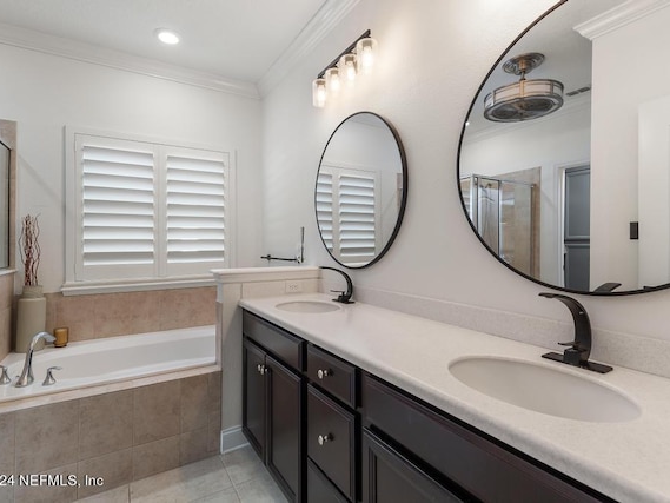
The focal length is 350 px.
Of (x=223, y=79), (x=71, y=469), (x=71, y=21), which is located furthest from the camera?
(x=223, y=79)

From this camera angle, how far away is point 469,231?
1442mm

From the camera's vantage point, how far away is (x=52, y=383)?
2.04 m

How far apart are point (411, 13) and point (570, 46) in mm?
875

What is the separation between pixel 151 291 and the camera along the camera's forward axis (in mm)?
3001

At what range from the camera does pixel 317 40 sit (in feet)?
8.13

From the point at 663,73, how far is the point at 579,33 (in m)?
0.29

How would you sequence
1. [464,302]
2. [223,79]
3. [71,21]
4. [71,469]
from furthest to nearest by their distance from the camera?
[223,79], [71,21], [71,469], [464,302]

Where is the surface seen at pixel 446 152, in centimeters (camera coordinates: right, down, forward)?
(49, -43, 154)

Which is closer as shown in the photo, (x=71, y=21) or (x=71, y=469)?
(x=71, y=469)

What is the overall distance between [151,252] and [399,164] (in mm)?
2263

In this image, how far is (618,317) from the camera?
1.01 meters

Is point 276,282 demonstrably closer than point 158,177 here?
Yes

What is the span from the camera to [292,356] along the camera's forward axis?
156 cm

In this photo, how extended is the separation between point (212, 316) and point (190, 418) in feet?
4.06

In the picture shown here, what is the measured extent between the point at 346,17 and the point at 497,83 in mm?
1327

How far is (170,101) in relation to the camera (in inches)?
122

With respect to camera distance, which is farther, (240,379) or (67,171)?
(67,171)

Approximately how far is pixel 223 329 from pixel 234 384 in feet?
1.22

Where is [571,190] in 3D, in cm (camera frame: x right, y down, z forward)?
(75, -19, 110)

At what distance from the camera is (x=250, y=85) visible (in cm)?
341

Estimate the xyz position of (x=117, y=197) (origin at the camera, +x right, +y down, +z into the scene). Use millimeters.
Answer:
(-1729, -430, 2866)

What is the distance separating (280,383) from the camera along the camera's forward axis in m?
1.68
